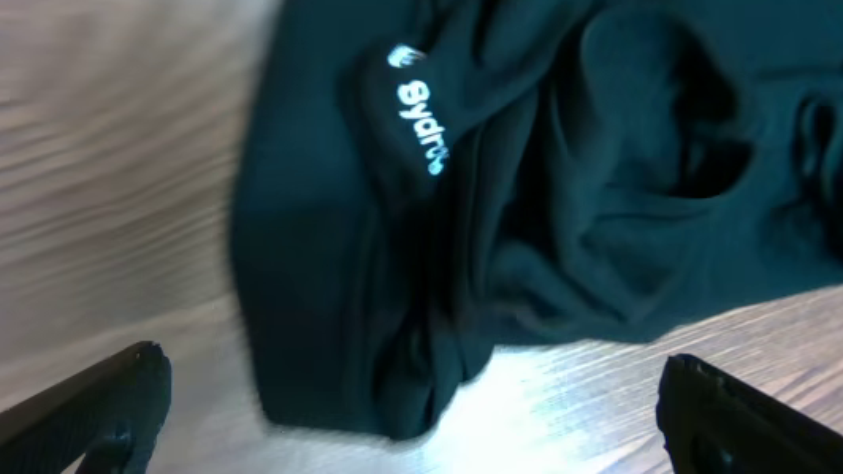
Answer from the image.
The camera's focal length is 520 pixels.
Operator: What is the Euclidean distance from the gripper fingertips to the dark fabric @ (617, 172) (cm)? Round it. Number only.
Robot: 18
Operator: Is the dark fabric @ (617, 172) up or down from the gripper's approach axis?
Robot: down
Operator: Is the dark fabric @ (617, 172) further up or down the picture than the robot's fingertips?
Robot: up
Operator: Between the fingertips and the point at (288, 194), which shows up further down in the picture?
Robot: the fingertips
